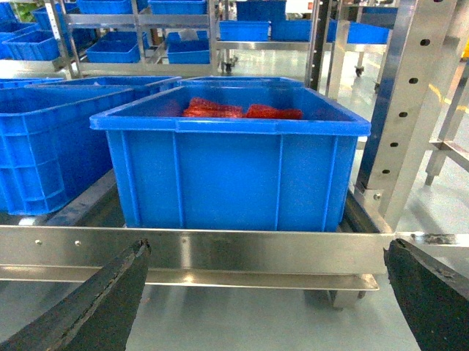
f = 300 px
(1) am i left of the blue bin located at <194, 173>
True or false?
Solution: False.
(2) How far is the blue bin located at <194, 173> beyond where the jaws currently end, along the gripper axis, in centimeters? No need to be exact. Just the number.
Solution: 27
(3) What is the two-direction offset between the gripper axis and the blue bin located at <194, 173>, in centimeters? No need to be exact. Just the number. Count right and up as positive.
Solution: -7, -12
